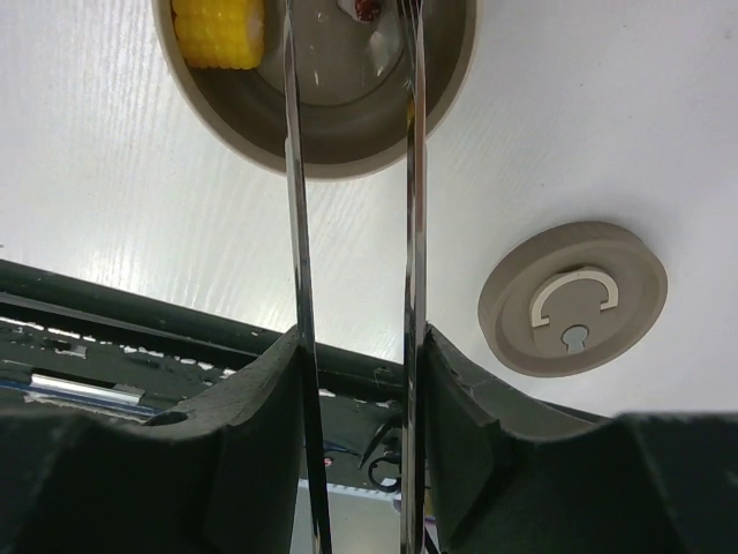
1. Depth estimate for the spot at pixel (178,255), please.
25.9 cm
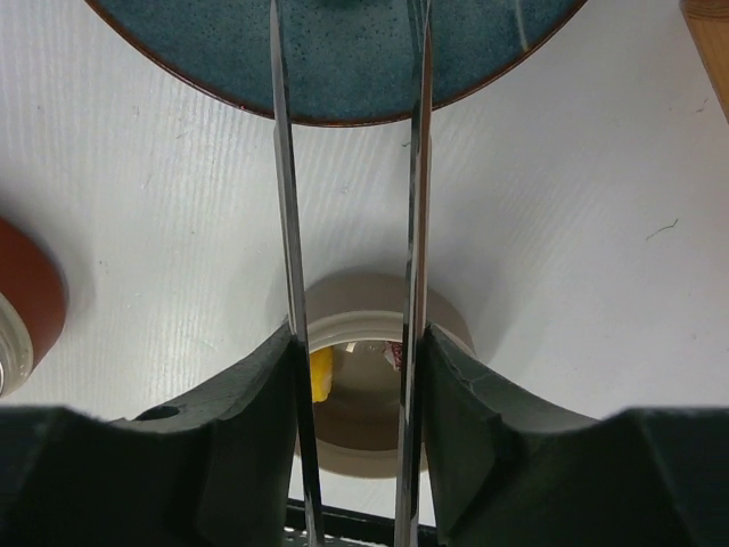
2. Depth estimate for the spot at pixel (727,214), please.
21.8 cm
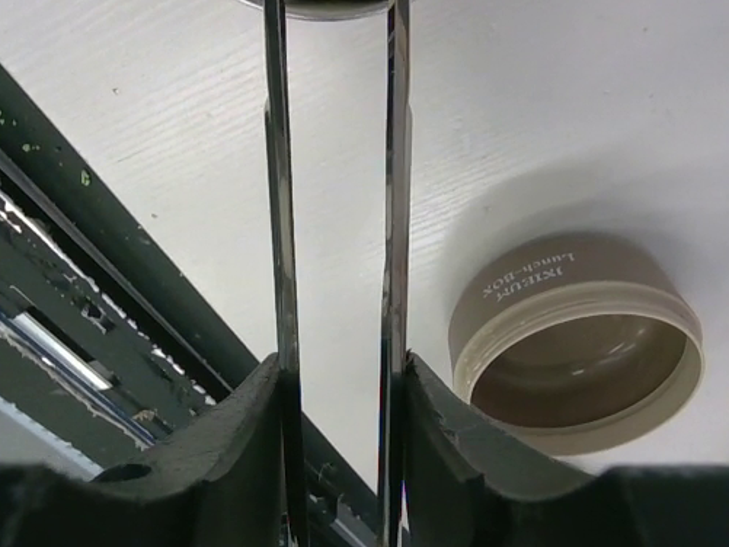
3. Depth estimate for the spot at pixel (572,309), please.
23.5 cm
